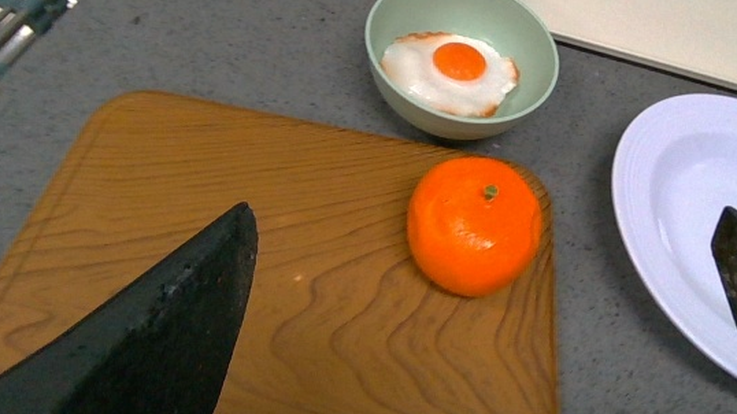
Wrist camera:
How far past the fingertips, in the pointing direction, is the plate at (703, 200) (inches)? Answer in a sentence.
The fingertips would draw even with the plate at (703, 200) after a forward move of 9.3 inches.
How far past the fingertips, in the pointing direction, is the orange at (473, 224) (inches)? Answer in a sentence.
The fingertips would draw even with the orange at (473, 224) after a forward move of 5.4 inches.
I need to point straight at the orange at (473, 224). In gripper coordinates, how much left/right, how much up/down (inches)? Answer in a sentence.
To center the orange at (473, 224) on the tool axis, the gripper moves 0.5 inches right and 4.4 inches down.
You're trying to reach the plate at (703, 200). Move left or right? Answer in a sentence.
Relative to the end effector, the plate at (703, 200) falls on the right.
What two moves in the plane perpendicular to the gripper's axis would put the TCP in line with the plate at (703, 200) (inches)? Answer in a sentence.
The in-plane displacement from the gripper axis to the plate at (703, 200) amounts to 7.5 inches right and 6.8 inches down.
